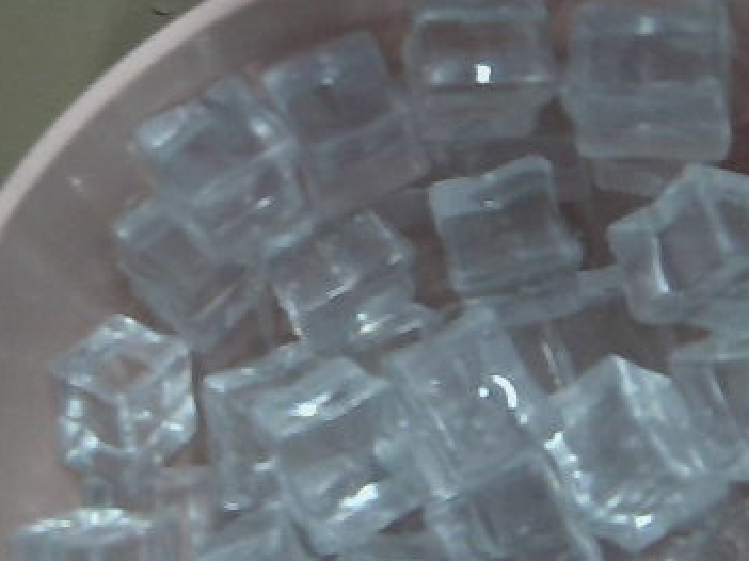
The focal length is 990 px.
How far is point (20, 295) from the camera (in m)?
0.165
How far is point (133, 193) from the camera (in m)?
0.173
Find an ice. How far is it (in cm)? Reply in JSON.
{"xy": [705, 254], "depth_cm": 17.1}
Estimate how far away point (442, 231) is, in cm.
18.2
